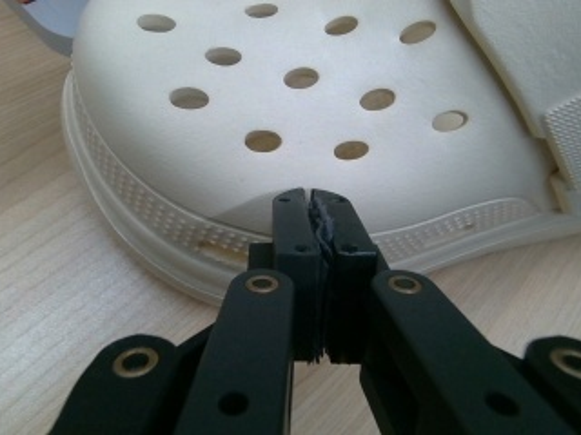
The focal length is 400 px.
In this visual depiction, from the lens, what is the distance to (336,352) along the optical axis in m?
0.08

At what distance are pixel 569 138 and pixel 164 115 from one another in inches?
4.80

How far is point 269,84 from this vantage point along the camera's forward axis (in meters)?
0.12

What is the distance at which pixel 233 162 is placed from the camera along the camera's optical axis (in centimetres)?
10.3

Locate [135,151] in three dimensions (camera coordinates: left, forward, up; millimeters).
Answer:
(40, 100, 17)

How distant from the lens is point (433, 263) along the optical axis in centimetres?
14.2

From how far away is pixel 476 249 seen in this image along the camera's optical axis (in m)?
0.15

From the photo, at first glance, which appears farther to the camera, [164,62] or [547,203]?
[547,203]

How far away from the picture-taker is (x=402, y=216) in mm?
118

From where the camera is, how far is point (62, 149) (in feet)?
0.49

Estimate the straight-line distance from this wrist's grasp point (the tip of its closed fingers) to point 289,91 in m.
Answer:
0.04

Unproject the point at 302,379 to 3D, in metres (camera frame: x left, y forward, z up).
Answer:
(-0.004, 0.142, -0.059)

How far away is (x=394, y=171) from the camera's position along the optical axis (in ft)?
0.39

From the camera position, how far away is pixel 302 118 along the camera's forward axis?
0.11 meters

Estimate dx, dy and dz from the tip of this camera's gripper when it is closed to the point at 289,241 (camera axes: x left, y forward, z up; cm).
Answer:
(0.4, -3.1, -0.3)

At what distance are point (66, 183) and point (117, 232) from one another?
0.03 m

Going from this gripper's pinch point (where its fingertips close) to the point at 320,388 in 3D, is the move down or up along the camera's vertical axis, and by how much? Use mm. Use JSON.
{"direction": "down", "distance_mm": 60}

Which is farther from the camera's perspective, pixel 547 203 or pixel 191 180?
pixel 547 203

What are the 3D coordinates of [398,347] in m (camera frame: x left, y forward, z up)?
(-0.017, 0.063, -0.020)

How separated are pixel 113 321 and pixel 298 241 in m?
0.09

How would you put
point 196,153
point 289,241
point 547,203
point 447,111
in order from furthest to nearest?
point 547,203 → point 447,111 → point 196,153 → point 289,241

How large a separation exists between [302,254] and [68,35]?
0.492 ft

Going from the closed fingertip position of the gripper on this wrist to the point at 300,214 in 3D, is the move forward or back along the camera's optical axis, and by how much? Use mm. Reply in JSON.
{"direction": "back", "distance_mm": 20}

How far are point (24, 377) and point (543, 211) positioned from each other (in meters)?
0.19

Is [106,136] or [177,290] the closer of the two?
[106,136]

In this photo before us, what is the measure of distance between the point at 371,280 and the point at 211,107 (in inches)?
2.57

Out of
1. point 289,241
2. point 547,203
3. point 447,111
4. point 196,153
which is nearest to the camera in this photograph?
point 289,241
